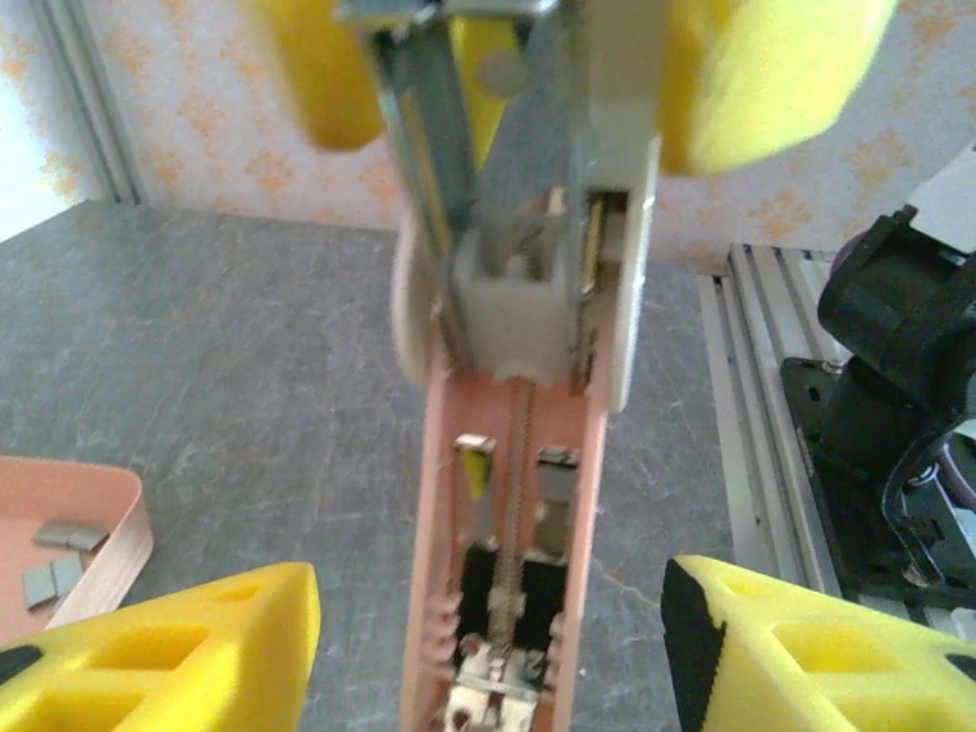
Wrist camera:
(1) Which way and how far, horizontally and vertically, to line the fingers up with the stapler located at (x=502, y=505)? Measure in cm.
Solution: 0.2 cm right; 1.9 cm up.
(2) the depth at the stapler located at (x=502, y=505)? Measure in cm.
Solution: 8.3 cm.
